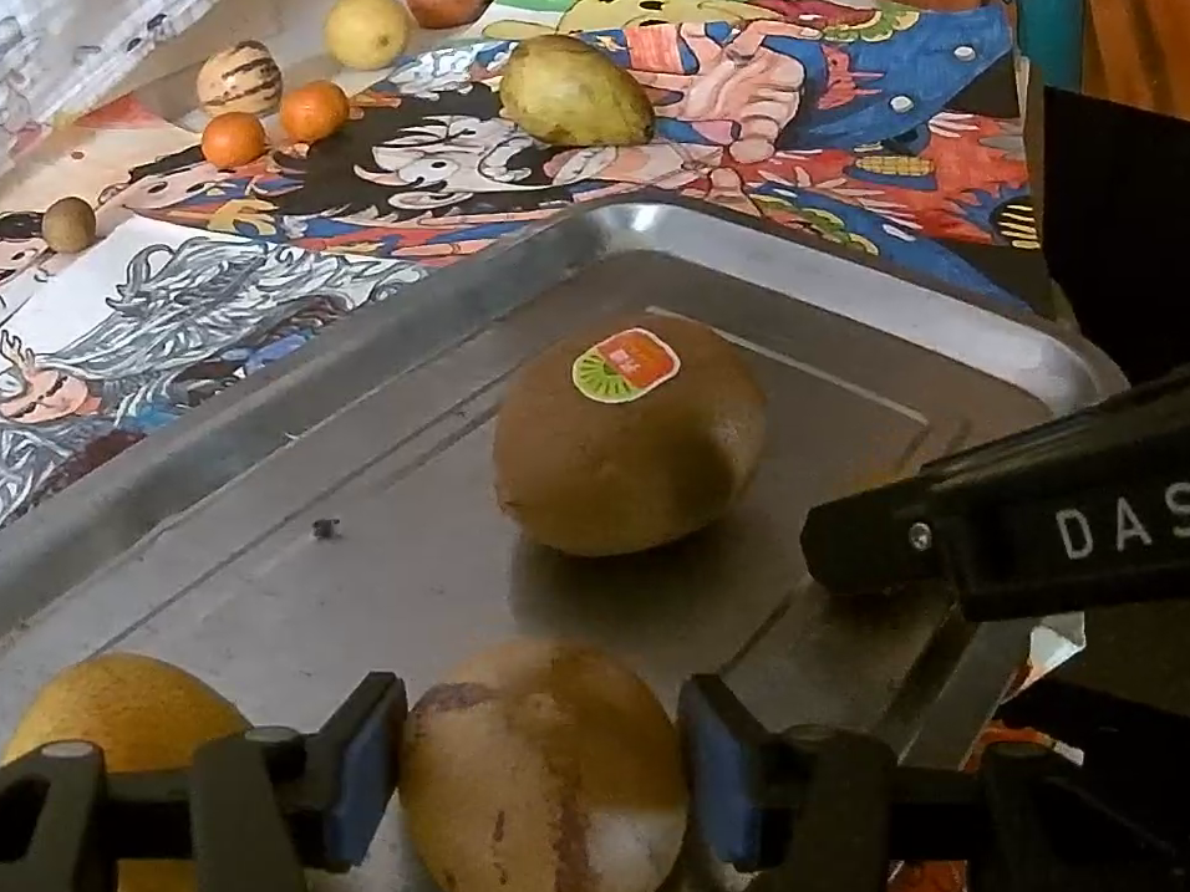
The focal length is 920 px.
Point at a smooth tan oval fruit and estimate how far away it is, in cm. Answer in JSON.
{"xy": [627, 434], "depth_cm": 18.5}
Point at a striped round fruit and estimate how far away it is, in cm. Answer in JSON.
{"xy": [239, 81], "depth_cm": 48.5}
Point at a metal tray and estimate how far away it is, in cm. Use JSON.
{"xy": [184, 552], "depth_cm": 22.5}
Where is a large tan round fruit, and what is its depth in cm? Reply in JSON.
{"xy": [364, 25], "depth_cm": 54.0}
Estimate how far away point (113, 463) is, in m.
0.23
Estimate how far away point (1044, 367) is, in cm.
24.4
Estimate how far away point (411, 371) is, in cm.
27.7
